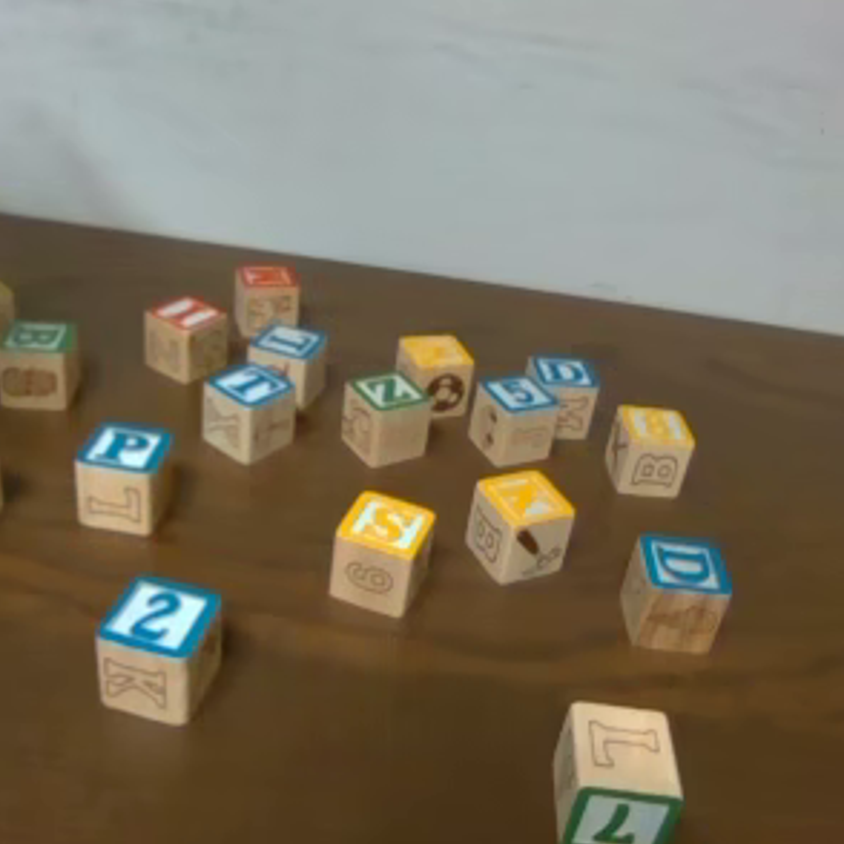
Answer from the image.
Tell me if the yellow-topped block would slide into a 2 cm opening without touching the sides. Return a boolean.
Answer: False
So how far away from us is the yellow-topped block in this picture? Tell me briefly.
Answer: The yellow-topped block has a depth from the camera of 33.3 cm.
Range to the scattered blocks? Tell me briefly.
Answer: The distance from the camera to the scattered blocks is 42.1 cm.
